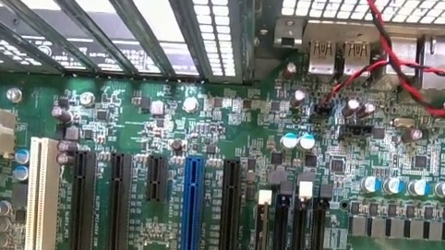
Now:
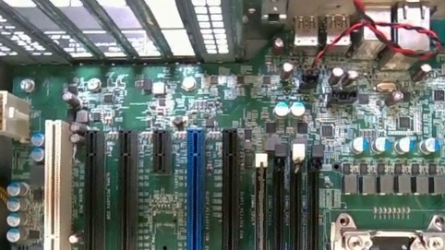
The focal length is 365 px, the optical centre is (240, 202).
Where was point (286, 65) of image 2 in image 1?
[298, 94]
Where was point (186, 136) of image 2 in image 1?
[184, 163]
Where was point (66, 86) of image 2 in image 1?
[56, 98]
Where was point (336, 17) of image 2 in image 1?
[356, 45]
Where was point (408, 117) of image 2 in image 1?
[425, 156]
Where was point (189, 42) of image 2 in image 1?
[192, 61]
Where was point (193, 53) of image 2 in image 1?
[196, 73]
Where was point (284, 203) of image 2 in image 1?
[286, 240]
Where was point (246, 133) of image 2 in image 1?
[249, 163]
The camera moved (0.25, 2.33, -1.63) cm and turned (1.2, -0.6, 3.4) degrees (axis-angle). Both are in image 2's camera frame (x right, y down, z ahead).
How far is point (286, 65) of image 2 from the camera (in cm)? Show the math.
Same point in image 1: (298, 94)
Lens distortion: small
With the camera's turn undone = (298, 94) rotated by (-1.2, 0.6, -3.4) degrees = (295, 99)
Parallax in y = 99 - 65 = 34 px
Pixels from centre = 99 - 202 = -103 px
Depth = (focal length * move down - pixels from centre * move ahead) / parallax = (365 * 2.33 - (-103) * (-1.63)) / 34 = (850.45 - 167.89) / 34 = 682.56 / 34 = 20.1 cm
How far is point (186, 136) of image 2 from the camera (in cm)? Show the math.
Same point in image 1: (184, 163)
Lens distortion: small
With the camera's turn undone = (184, 163) rotated by (-1.2, 0.6, -3.4) degrees = (186, 174)
Parallax in y = 174 - 136 = 38 px
Pixels from centre = 174 - 202 = -28 px
Depth = (focal length * move down - pixels from centre * move ahead) / parallax = (365 * 2.33 - (-28) * (-1.63)) / 38 = (850.45 - 45.64) / 38 = 804.81 / 38 = 21.2 cm
